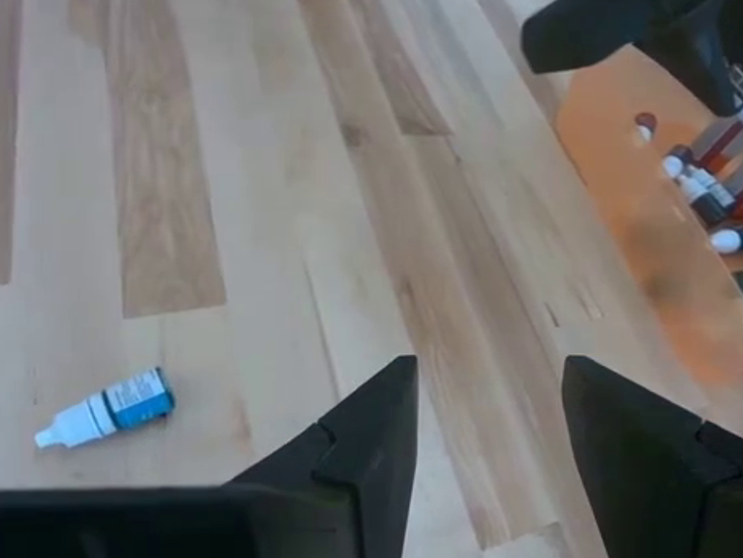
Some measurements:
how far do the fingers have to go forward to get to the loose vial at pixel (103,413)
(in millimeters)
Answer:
80 mm
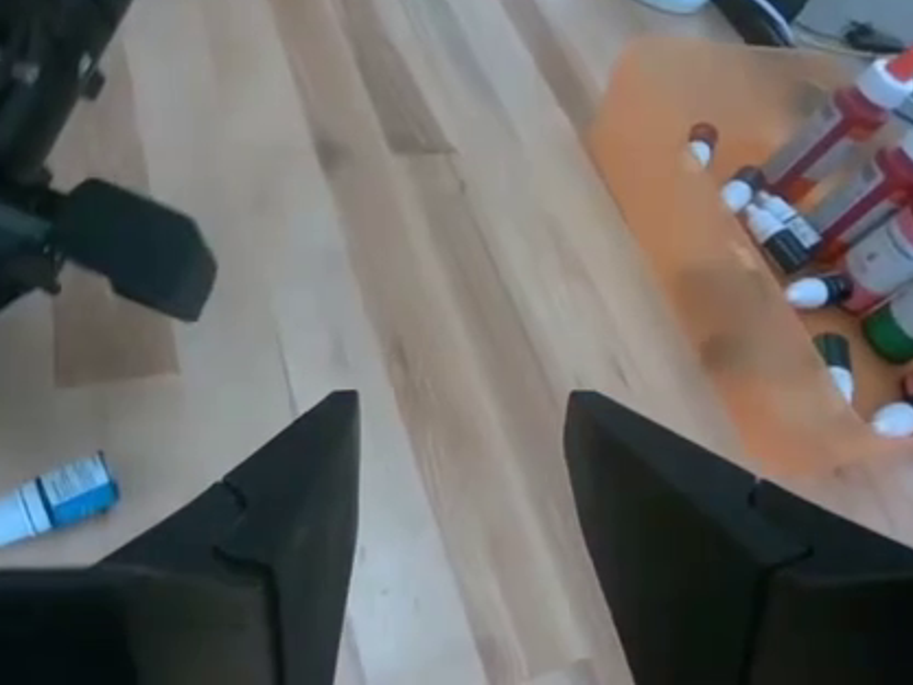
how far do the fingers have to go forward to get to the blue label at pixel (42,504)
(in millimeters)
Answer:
99 mm
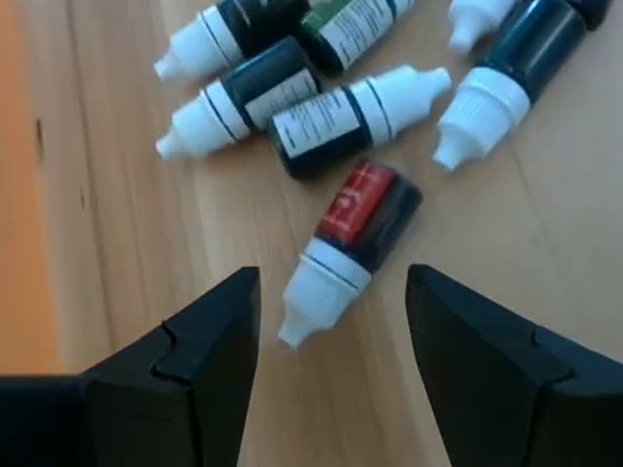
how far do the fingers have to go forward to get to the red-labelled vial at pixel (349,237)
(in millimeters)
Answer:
5 mm
